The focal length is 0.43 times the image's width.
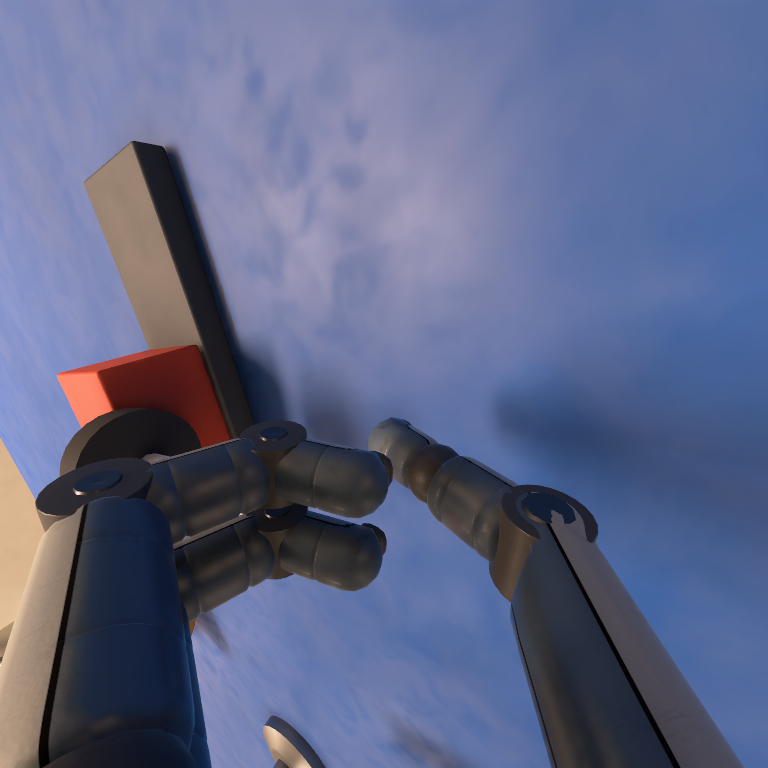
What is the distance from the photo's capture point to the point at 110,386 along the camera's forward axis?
17.8 centimetres

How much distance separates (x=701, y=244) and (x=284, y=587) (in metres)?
0.356

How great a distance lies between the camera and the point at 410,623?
0.234 meters

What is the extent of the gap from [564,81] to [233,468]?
139 mm

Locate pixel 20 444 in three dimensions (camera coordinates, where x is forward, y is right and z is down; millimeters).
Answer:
(704, -730, 121)

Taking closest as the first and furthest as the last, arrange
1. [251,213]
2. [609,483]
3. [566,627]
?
1. [566,627]
2. [609,483]
3. [251,213]

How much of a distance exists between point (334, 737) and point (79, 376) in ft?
1.452

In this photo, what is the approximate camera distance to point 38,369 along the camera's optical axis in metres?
0.466

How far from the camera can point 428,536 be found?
0.197 meters

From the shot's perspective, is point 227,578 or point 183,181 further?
point 183,181

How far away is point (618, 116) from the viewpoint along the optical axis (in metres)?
0.099

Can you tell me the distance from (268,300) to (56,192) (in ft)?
0.773

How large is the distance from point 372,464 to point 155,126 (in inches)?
9.27

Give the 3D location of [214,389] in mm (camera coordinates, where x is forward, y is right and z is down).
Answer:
(225, -109, 4)

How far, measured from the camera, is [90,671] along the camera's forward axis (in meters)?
0.036

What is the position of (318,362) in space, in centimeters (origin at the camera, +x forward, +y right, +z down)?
(19.4, -3.6, -1.2)

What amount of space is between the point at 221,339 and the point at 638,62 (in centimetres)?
22.4

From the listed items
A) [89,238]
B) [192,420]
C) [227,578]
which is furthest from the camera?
[89,238]

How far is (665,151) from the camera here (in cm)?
9.7

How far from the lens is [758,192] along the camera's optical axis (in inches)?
3.58

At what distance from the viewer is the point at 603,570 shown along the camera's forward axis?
63 millimetres

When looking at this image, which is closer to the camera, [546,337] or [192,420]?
[546,337]
